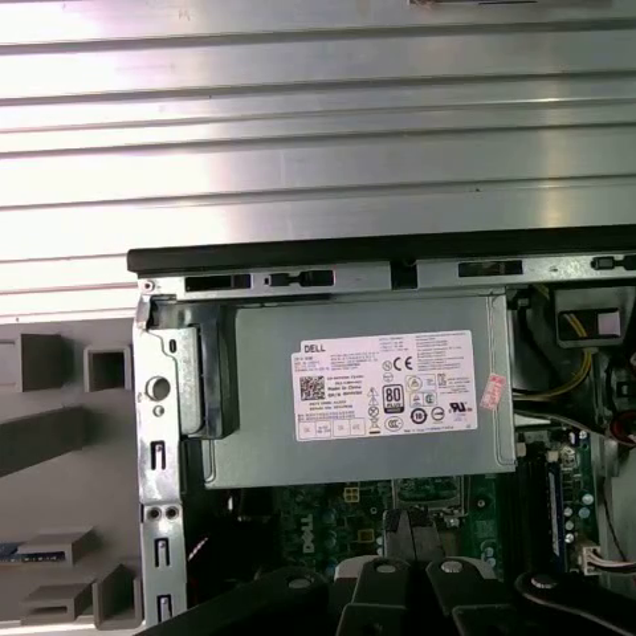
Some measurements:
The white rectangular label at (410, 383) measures 4.2 cm across.
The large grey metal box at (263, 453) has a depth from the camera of 22.1 cm.
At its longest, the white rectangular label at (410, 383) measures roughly 7.8 cm.
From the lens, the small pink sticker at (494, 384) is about 22.4 cm away.
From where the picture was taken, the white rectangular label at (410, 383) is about 22.3 cm away.
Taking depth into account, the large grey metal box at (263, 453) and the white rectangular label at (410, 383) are 6.9 cm apart.
